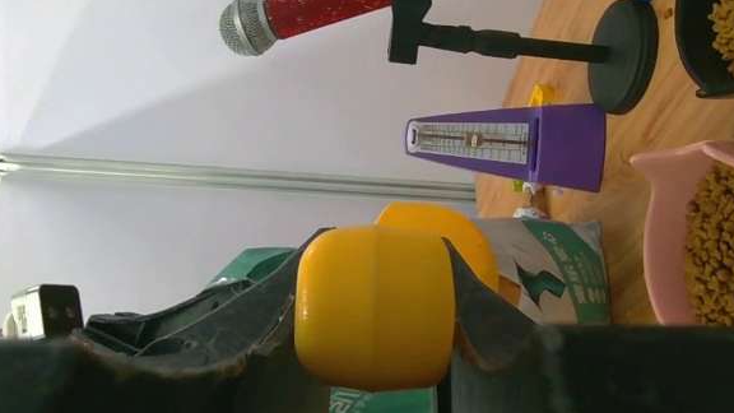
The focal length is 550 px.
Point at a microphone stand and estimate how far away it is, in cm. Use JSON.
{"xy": [618, 56], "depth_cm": 49.9}
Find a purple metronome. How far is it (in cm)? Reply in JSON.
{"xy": [532, 143], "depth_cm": 57.2}
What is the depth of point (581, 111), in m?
0.559
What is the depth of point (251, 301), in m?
0.096
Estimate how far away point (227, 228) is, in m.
1.055
